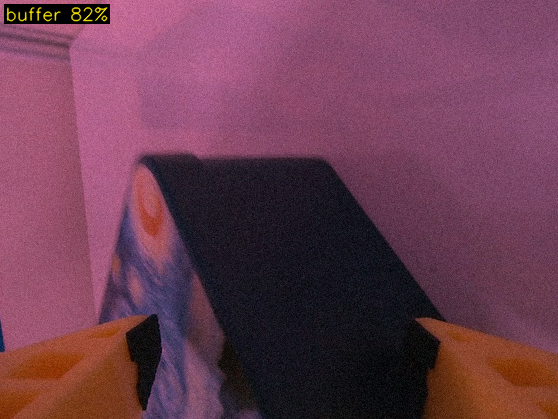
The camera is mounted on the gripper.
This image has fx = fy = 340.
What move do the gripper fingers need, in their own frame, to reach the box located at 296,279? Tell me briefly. About 0.4 cm right, 1.1 cm up and 0.9 cm forward.
